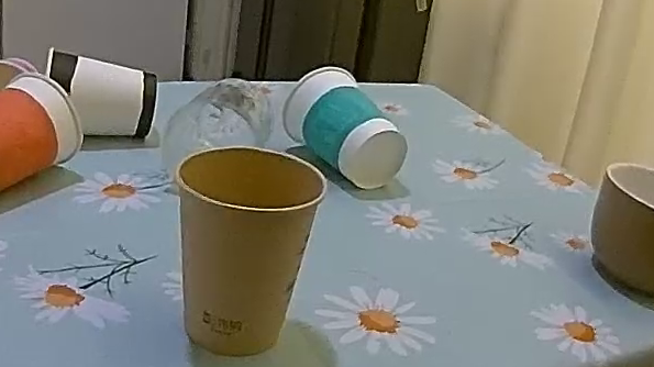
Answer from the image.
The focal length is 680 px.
Passing an item from the spot of the brown paper cup seen at column 233, row 258 to the spot of the orange-sleeved cup seen at column 25, row 130, which image direction does it move: right or left?
A) left
B) right
A
Under the convention that brightness falls off with distance from the lens in a depth image, which object shows up more brightly, the orange-sleeved cup seen at column 25, row 130 or the brown paper cup seen at column 233, row 258?
A) the orange-sleeved cup
B) the brown paper cup
B
Suppose the orange-sleeved cup seen at column 25, row 130 is pushed on its left side, camera view. Does it slide toward the brown paper cup seen at column 233, row 258?
A) yes
B) no
A
First claim: the orange-sleeved cup seen at column 25, row 130 is closer to the camera than the brown paper cup seen at column 233, row 258. Second claim: the brown paper cup seen at column 233, row 258 is closer to the camera than the orange-sleeved cup seen at column 25, row 130. Which should be accepted, the first claim or the second claim?
A) the second claim
B) the first claim
A
Reading the image from its top edge downward, does the brown paper cup seen at column 233, row 258 come before the teal-sleeved cup seen at column 331, row 114?
A) yes
B) no
B
